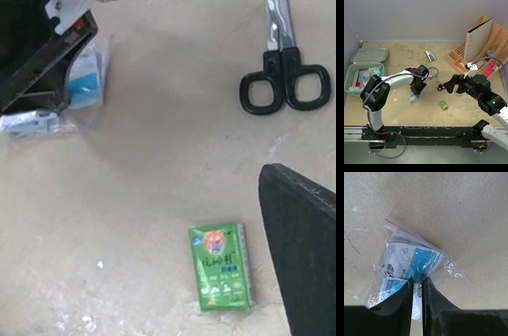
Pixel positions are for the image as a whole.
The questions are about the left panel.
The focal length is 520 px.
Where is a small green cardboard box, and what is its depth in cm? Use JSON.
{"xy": [221, 267], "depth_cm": 34.6}
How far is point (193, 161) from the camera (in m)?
0.392
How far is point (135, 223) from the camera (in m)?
0.400
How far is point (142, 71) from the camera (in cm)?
42.7
